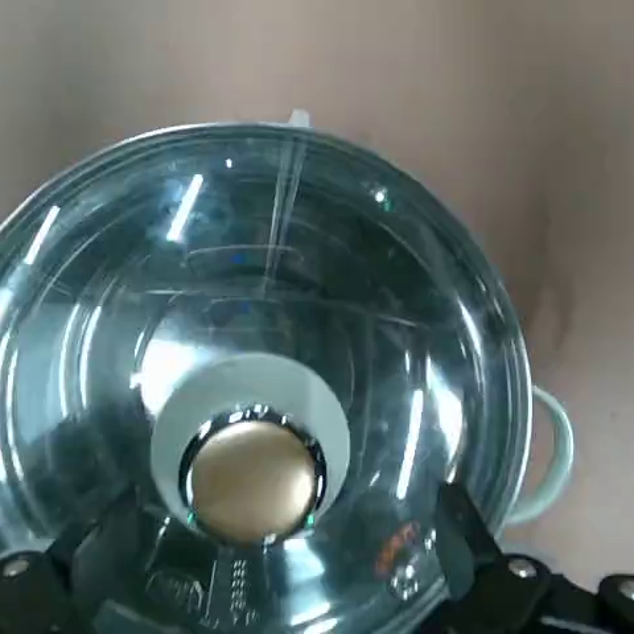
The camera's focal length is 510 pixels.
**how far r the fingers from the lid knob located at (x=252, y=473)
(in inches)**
0.5 in

